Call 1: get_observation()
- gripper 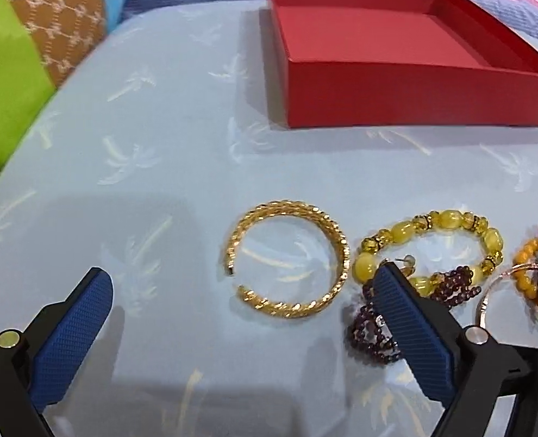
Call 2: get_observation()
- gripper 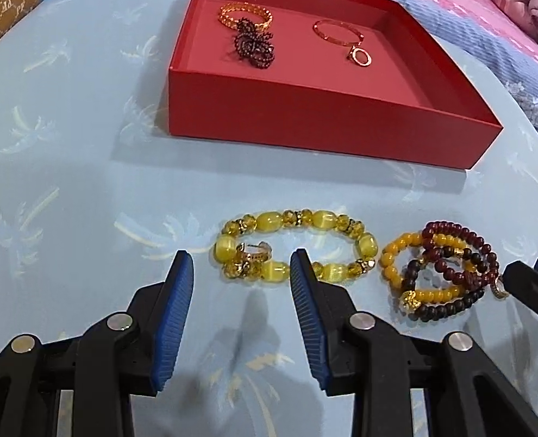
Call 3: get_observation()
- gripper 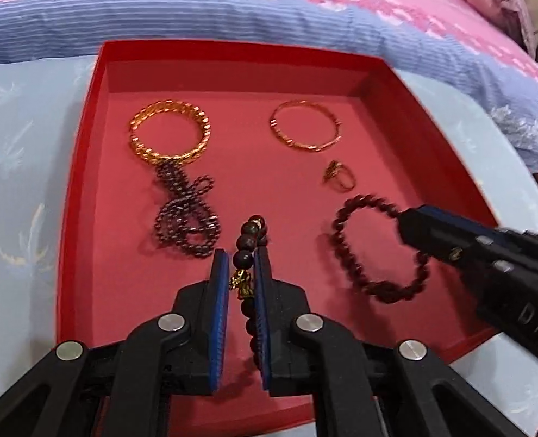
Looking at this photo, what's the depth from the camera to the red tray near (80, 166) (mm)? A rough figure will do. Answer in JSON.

{"result_mm": 145}

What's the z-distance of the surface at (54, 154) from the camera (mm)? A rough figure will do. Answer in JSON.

{"result_mm": 188}

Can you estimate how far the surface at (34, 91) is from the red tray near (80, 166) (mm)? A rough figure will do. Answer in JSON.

{"result_mm": 145}

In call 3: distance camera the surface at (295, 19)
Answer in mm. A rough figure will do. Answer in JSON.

{"result_mm": 323}

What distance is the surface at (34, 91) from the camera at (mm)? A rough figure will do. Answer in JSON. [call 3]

{"result_mm": 213}

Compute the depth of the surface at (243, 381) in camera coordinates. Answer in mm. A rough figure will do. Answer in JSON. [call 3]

{"result_mm": 149}

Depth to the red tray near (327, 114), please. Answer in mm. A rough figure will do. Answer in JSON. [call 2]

{"result_mm": 186}

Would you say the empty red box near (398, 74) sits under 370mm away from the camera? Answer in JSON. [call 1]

{"result": true}

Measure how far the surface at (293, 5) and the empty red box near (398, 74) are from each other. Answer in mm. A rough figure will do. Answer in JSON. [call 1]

{"result_mm": 217}

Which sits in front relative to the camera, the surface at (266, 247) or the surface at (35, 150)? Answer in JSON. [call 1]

{"result": "surface at (266, 247)"}

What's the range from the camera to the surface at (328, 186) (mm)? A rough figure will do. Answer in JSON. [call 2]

{"result_mm": 202}

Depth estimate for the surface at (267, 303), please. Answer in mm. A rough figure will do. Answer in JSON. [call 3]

{"result_mm": 91}

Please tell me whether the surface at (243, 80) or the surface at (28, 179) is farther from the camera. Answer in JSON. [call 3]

{"result": "surface at (243, 80)"}

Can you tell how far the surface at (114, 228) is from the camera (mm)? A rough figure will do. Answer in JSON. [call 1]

{"result_mm": 163}

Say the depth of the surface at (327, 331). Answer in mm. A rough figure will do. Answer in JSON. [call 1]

{"result_mm": 136}

